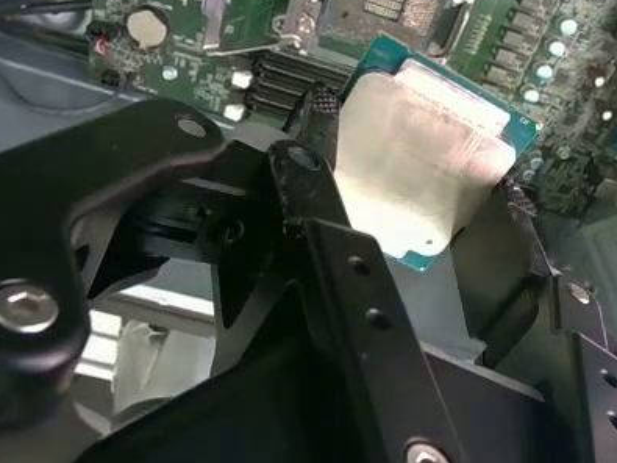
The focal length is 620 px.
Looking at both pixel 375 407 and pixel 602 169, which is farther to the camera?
pixel 602 169

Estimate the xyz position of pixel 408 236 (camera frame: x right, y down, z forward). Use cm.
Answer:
(2.5, 0.1, 15.6)

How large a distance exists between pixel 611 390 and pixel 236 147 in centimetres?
7.5

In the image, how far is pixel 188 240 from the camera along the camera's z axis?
0.349ft

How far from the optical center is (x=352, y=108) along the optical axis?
0.14m

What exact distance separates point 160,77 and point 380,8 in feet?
0.42

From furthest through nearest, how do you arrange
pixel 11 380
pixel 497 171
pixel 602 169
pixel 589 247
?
pixel 602 169, pixel 589 247, pixel 497 171, pixel 11 380

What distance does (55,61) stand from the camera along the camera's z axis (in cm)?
35.5

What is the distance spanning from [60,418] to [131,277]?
0.122ft

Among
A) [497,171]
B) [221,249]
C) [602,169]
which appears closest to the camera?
[221,249]

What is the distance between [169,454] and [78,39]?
340mm

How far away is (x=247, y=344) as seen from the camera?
3.90 inches

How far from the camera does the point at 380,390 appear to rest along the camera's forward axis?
0.221ft

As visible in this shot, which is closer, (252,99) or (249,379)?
(249,379)

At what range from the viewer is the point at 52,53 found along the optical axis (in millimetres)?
358

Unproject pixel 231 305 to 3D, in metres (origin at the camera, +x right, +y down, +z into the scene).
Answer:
(-0.013, 0.012, 0.106)

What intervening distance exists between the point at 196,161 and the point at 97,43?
0.27 meters

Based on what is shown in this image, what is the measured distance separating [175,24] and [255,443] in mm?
298

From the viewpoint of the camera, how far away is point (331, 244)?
87 millimetres

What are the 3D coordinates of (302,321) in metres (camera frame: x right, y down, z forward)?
(-0.001, 0.012, 0.085)

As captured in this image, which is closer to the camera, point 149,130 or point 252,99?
point 149,130

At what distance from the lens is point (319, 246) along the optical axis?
0.285ft

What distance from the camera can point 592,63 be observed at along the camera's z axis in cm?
31.3
